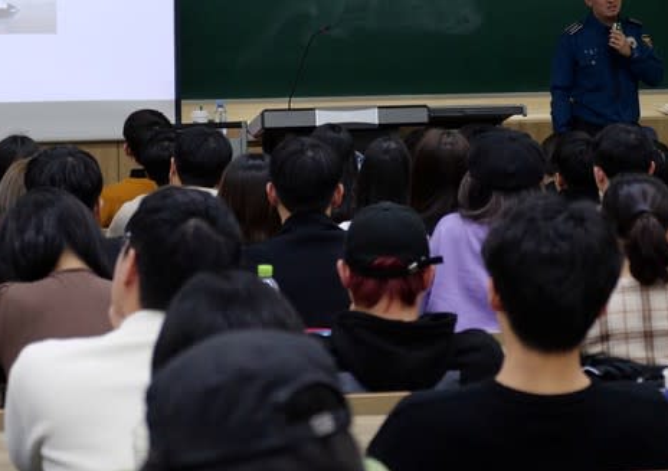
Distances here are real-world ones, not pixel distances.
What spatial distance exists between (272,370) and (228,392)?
0.04 m

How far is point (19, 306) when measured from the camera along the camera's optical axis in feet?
11.1

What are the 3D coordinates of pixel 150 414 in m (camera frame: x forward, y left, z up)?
(1.36, 0.15, -0.15)

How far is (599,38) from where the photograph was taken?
8126 mm

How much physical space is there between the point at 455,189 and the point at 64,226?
2.03 meters

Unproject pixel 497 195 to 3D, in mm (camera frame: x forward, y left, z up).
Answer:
(4452, -440, 109)

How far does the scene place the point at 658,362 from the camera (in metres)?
3.63

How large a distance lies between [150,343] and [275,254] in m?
1.64

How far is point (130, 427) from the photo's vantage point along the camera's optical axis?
2563mm

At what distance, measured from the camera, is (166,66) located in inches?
335

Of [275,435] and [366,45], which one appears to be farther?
[366,45]

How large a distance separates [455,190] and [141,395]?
115 inches

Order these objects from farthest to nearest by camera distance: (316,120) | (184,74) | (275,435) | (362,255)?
(184,74)
(316,120)
(362,255)
(275,435)

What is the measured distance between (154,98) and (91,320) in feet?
17.0

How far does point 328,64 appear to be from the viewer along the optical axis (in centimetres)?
914

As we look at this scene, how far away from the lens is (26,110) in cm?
843

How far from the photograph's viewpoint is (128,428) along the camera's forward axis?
2.56 meters

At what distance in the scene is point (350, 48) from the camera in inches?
360

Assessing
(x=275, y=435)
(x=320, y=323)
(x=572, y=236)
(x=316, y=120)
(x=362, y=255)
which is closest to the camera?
(x=275, y=435)

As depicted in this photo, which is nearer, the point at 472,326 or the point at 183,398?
the point at 183,398

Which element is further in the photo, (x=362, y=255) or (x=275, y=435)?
(x=362, y=255)

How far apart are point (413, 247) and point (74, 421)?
97cm

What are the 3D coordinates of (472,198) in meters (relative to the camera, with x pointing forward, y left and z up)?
(4.53, -0.38, 0.10)
